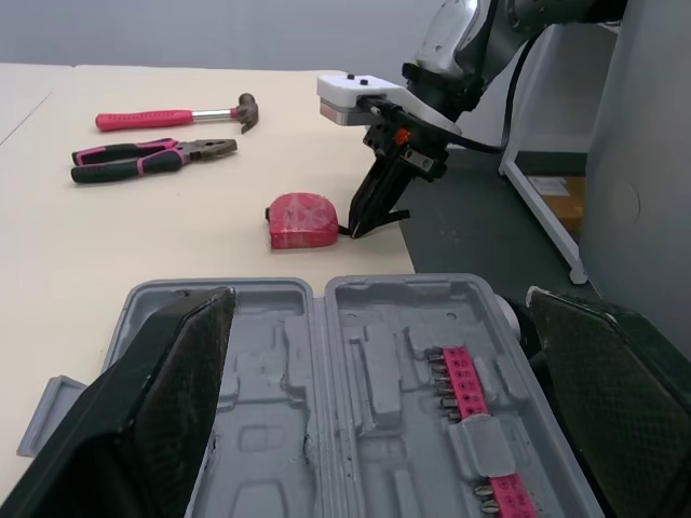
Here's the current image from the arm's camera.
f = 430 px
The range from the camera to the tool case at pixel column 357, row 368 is 0.26 meters.
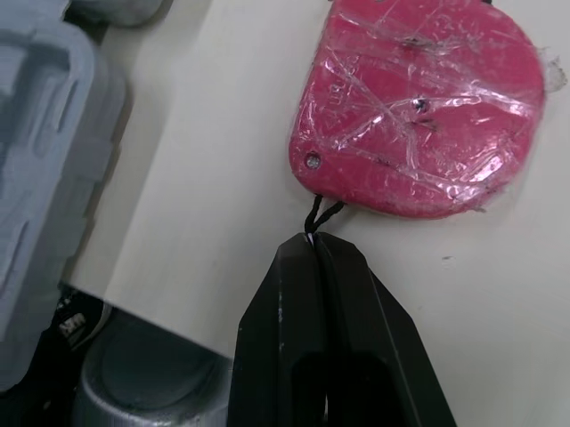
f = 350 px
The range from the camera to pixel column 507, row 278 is 0.09 meters.
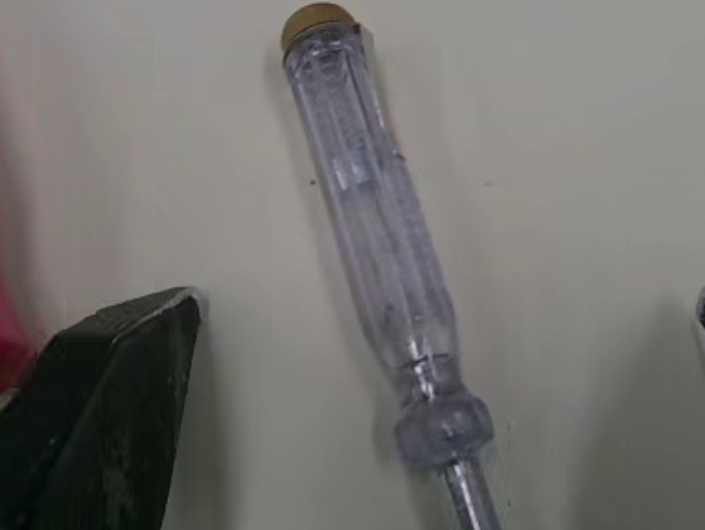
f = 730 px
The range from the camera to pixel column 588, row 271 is 0.11 meters.
